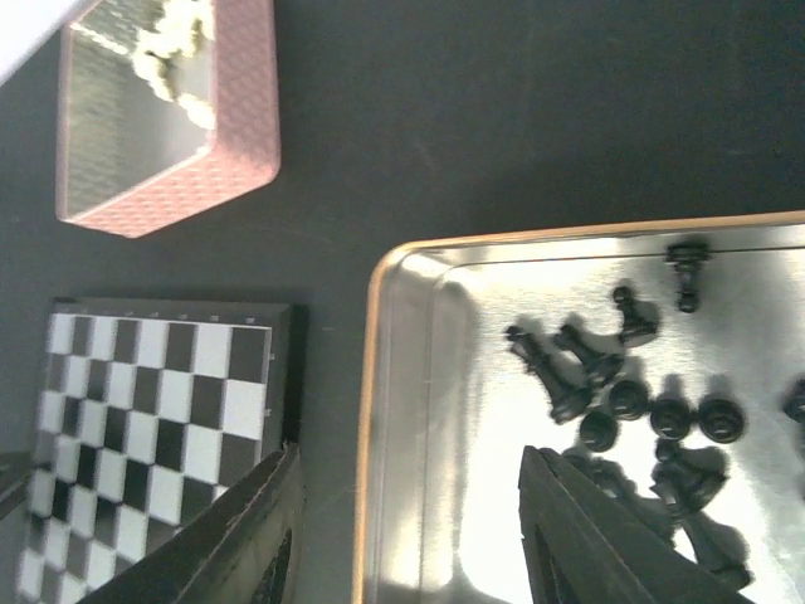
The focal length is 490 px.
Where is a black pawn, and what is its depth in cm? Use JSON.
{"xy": [569, 397], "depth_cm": 19.4}
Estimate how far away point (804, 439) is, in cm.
16.7
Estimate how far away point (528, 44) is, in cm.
23.9
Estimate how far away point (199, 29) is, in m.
0.370
